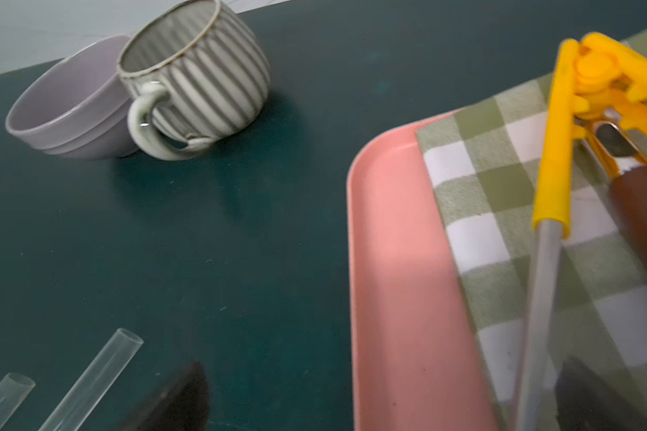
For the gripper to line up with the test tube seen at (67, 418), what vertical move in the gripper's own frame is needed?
4.3 inches down.

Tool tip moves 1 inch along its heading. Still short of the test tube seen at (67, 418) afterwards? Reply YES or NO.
YES.

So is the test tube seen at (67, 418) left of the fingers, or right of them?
Left.

